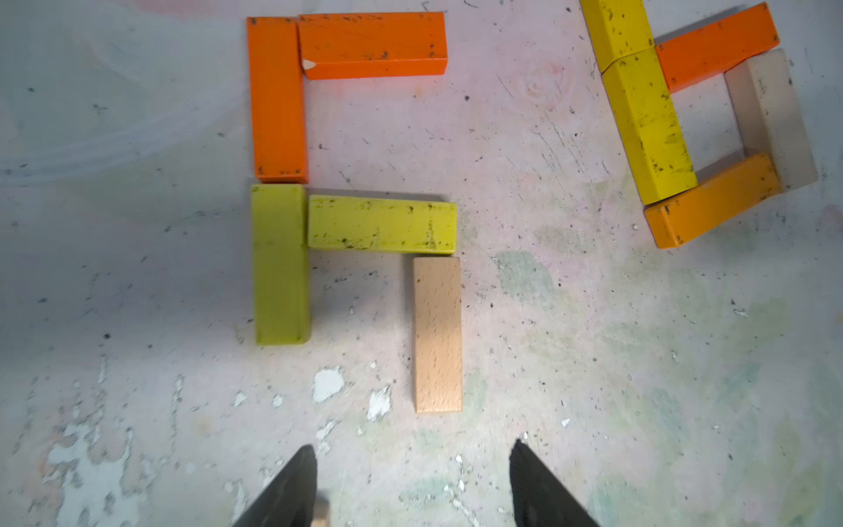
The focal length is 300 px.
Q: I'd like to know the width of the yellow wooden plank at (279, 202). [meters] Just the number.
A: 0.030
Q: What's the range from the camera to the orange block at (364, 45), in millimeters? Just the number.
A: 178
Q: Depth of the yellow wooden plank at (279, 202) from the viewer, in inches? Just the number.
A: 6.8
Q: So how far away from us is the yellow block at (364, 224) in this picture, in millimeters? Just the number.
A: 176
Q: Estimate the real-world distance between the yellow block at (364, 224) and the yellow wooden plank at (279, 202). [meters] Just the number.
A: 0.050
